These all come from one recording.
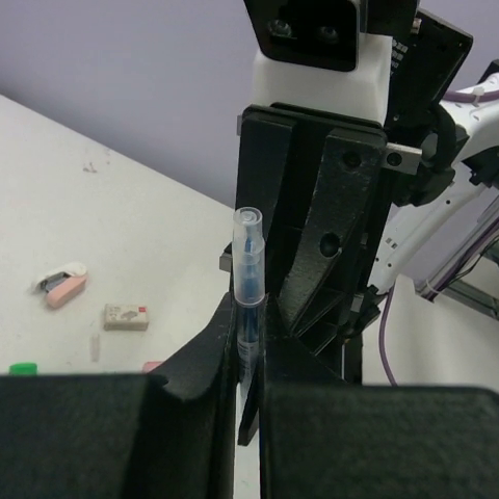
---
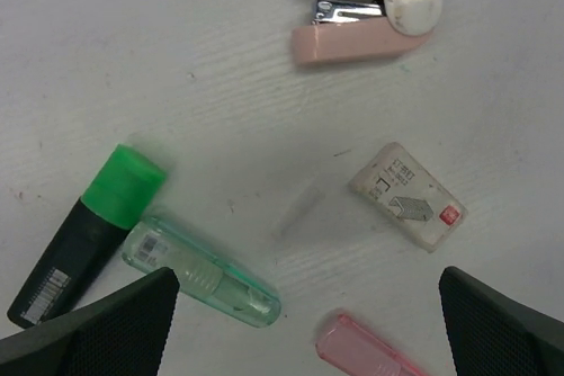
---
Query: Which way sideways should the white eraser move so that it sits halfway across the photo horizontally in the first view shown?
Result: right
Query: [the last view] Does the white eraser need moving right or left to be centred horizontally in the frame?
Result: left
